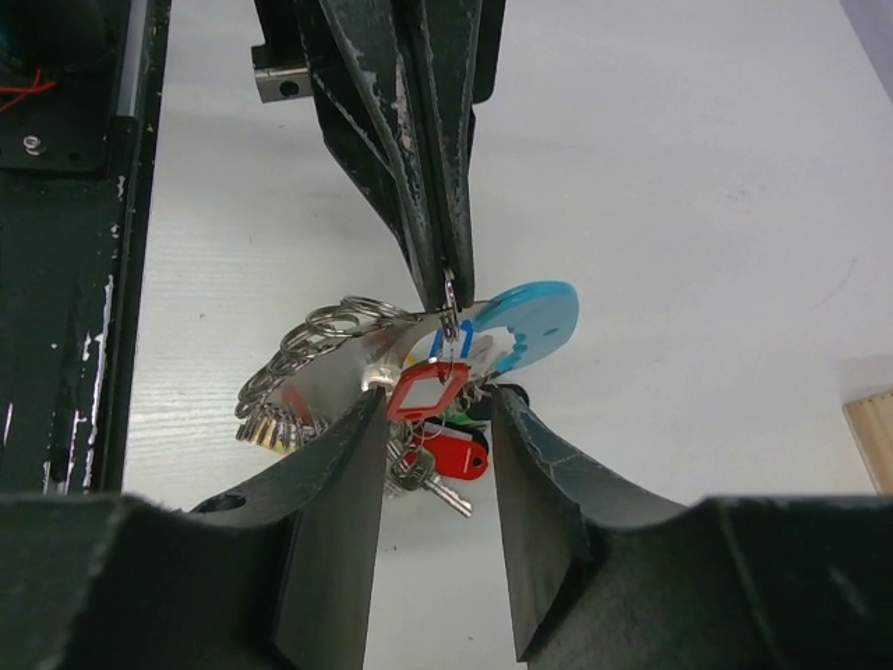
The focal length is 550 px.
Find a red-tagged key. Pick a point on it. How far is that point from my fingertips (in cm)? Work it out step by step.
Where the fingertips would meet: at (439, 398), depth ≈ 14.9 cm
Red-tagged key: at (461, 447), depth ≈ 28.9 cm
Ahead = object depth − fingertip depth = 28.9 − 14.9 = 14.0 cm
Right of the fingertips ≈ 1.0 cm
Down from the fingertips ≈ 4.2 cm
Straight-line distance = √(ahead² + right² + down²) = √(14.0² + 1.0² + 4.2²) = 14.7 cm
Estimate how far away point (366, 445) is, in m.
0.101
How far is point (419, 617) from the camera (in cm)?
27.9
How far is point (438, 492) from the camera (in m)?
0.305
